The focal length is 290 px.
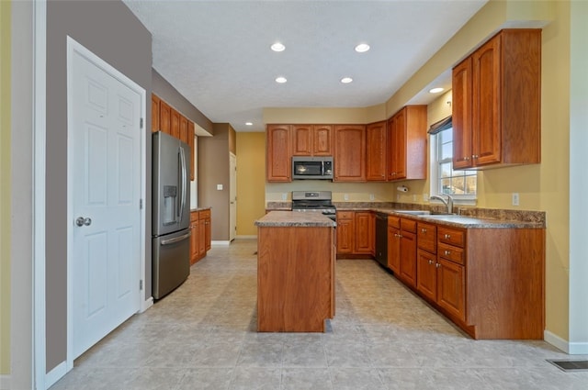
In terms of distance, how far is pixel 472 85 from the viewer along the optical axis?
263cm

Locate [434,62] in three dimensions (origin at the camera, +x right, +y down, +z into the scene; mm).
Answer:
(1595, -1507, 3283)

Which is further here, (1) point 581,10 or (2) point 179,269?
(2) point 179,269

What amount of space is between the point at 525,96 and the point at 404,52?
1.39 m

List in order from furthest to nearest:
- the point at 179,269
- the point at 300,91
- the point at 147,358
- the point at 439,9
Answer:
1. the point at 300,91
2. the point at 179,269
3. the point at 439,9
4. the point at 147,358

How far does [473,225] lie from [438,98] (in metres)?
2.39

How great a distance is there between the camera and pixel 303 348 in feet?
6.90

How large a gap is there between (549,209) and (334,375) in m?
1.96

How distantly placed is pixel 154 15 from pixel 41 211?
194 cm

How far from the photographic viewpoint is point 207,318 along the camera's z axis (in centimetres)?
261

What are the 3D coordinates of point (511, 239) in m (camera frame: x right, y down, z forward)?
(1.68, 0.34, 2.22)

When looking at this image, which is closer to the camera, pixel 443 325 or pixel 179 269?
pixel 443 325

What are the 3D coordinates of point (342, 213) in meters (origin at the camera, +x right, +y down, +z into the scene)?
(0.84, 0.32, 5.05)

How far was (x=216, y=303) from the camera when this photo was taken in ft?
9.86

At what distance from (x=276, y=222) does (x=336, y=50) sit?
2.09m

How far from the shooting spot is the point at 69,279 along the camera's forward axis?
1.82 metres

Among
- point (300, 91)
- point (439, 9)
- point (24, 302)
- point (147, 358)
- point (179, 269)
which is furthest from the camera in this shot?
point (300, 91)

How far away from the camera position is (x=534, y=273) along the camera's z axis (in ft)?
7.21

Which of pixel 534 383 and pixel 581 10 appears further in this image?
pixel 581 10

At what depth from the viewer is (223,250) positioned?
19.3ft

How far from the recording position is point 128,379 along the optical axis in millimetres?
1743

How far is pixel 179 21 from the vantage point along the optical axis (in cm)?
264

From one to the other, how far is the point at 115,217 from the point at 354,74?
3232 mm
